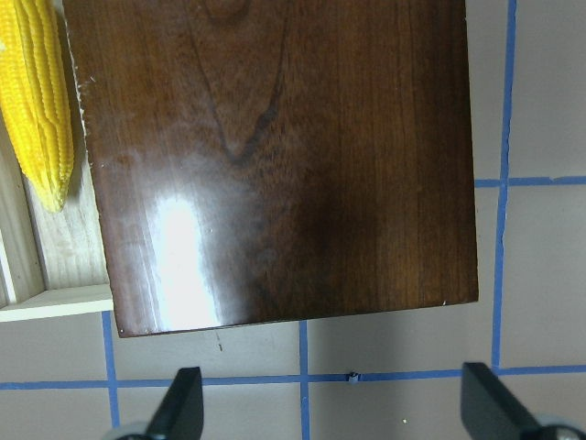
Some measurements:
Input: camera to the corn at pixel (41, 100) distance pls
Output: 32.6 centimetres
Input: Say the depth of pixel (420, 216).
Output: 29.3 centimetres
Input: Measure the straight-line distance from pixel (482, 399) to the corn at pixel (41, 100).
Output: 35.2 centimetres
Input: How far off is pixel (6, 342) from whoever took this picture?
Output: 52.3 centimetres
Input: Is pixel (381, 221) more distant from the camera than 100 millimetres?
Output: yep
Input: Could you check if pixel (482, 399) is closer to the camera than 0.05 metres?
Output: nope
